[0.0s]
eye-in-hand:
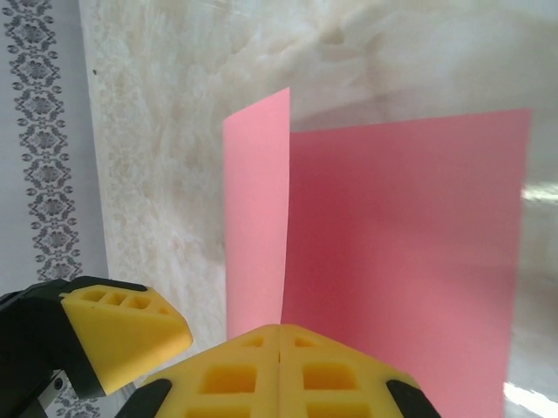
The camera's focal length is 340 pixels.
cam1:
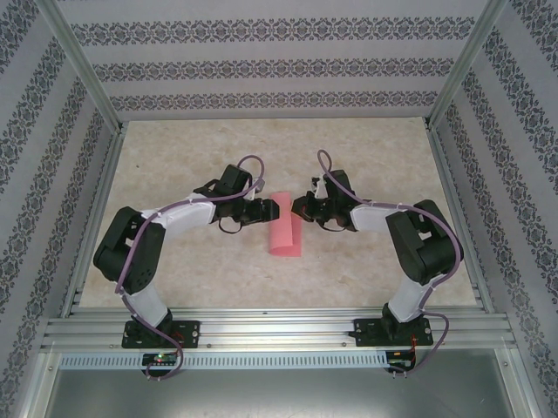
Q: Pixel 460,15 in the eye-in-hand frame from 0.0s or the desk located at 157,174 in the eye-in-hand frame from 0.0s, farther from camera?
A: I'd go with the desk located at 157,174 in the eye-in-hand frame from 0.0s.
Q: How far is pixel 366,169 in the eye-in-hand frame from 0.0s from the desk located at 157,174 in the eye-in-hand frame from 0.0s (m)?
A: 0.244 m
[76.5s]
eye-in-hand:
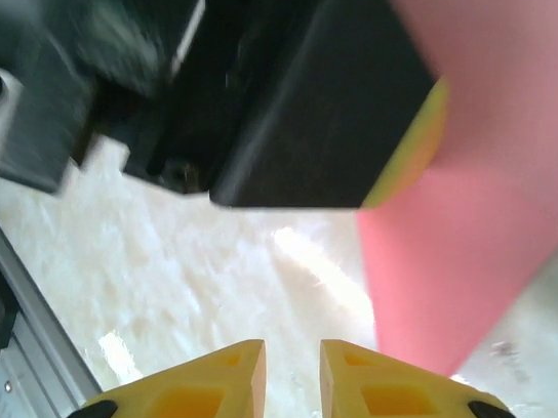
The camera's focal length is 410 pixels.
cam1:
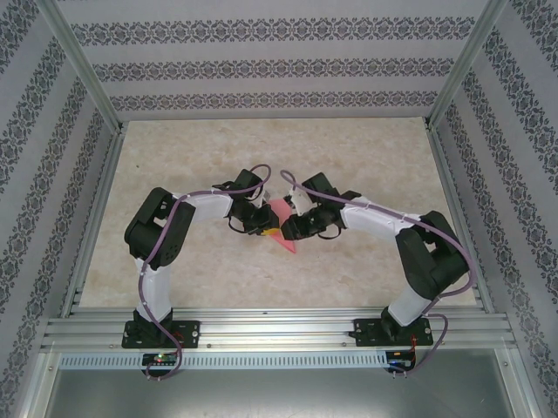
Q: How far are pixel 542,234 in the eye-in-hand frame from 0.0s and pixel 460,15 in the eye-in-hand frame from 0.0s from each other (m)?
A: approx 0.064 m
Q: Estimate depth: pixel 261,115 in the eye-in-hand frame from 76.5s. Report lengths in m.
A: I'd say 0.081 m.
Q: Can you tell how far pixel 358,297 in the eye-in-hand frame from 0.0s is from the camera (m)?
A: Pixel 358,297 in the eye-in-hand frame from 0.0s sits about 0.138 m away.
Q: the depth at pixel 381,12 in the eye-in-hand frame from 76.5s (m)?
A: Depth: 0.075 m.
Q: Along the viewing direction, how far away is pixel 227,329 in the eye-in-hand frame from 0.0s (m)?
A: Maybe 0.239 m.
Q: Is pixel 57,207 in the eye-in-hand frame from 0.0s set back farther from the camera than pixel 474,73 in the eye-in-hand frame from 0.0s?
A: Yes
